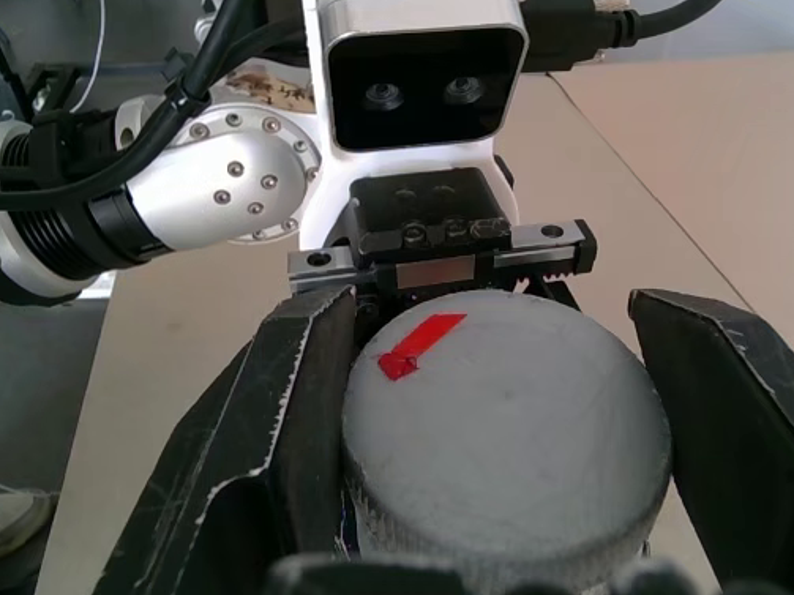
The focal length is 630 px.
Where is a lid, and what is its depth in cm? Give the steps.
Position in the image: (502, 422)
Opposite edges: (345, 458), (669, 439)
Apparent size = √((669 - 345)² + (458 - 439)²) = 325 px
True size ≈ 4.4 cm
Distance = focal length × true size / apparent size = 630 × 4.4 / 325 = 8.5 cm
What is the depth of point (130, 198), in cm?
21.7
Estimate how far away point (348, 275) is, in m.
0.139
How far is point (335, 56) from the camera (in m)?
0.121
